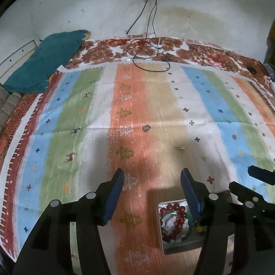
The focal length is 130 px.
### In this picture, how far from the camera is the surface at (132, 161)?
It's 28.6 centimetres away.

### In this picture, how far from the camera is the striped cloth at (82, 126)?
It's 34.4 centimetres away.

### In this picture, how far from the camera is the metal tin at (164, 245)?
It's 17.9 centimetres away.

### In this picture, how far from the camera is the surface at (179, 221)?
It's 20.5 centimetres away.

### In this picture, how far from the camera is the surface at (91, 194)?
It's 8.2 centimetres away.

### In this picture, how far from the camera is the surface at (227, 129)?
It's 33.9 centimetres away.

